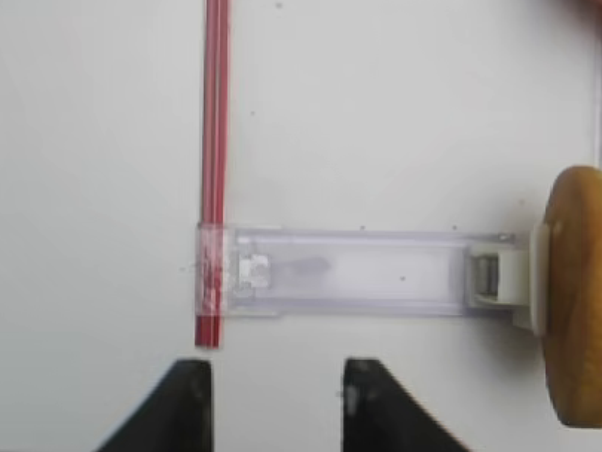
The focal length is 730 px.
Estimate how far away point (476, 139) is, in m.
0.308
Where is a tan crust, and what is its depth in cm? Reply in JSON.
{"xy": [587, 344], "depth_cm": 21.7}
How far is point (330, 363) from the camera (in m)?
0.310
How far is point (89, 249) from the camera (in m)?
0.313
